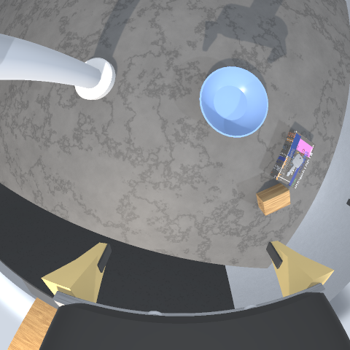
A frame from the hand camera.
[INFO] lens-to-key located at (295, 162) distance: 0.290 m
[INFO] lens-to-block located at (273, 198) distance: 0.306 m
[INFO] lens-to-bowl located at (233, 101) distance: 0.283 m
[INFO] lens-to-spot at (216, 127) distance: 0.277 m
[INFO] lens-to-spot at (111, 63) distance: 0.268 m
[INFO] lens-to-spot at (226, 128) distance: 0.288 m
